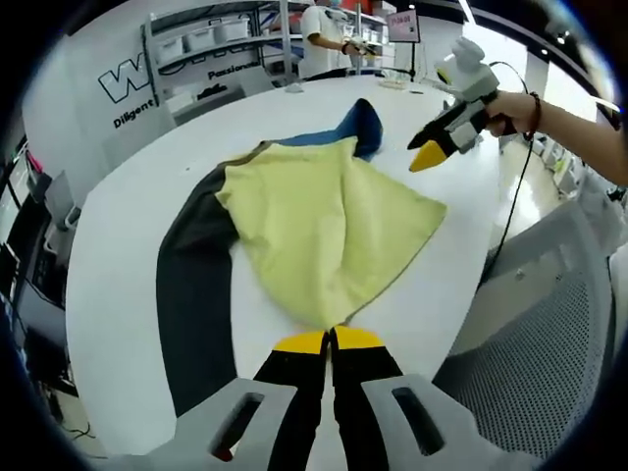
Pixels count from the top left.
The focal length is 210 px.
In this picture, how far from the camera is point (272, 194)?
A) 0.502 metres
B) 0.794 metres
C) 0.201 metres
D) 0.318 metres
D) 0.318 metres
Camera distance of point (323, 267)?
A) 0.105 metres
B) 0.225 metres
B) 0.225 metres
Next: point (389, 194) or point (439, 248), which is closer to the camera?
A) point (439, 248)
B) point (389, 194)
A) point (439, 248)
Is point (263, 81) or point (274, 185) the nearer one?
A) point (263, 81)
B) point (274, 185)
B) point (274, 185)
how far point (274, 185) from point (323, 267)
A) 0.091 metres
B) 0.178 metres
B) 0.178 metres
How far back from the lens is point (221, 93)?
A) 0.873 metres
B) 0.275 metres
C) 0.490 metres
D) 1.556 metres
D) 1.556 metres
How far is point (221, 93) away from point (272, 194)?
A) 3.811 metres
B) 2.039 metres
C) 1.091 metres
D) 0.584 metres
B) 2.039 metres
